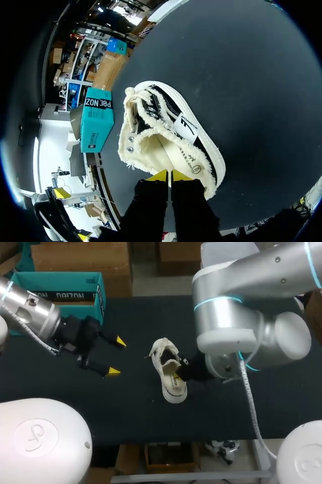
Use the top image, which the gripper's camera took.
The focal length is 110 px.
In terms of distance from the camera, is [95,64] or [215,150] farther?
[95,64]

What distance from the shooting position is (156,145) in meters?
0.162

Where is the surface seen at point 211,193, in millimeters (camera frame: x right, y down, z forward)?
(56, 82, 108)

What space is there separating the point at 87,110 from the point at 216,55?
1.557 feet

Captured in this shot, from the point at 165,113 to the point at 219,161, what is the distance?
10.1 cm

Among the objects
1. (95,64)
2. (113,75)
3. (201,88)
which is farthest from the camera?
(95,64)

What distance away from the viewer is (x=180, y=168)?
0.151 m

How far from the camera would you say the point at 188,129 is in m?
0.132

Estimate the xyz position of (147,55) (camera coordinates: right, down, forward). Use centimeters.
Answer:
(-7.0, -25.6, 30.2)

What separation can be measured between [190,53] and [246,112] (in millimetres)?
171

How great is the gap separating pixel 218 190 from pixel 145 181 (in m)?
0.137

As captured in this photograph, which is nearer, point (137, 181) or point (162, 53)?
point (162, 53)

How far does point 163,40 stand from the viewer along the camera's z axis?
25.7 cm

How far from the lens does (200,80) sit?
0.579 ft

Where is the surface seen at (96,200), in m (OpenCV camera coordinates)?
(-0.857, 0.877, 0.836)

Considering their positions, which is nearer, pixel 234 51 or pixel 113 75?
pixel 234 51

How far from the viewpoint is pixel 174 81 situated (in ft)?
0.718

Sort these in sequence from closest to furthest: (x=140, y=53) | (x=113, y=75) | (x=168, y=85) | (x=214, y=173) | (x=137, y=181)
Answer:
(x=214, y=173) < (x=168, y=85) < (x=137, y=181) < (x=140, y=53) < (x=113, y=75)

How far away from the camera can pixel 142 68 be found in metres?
0.312

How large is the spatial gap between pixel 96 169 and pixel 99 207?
48.2cm

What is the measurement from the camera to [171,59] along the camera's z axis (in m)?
0.227

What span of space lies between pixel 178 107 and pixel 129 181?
31.8 cm

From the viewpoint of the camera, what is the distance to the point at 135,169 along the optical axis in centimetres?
29.8
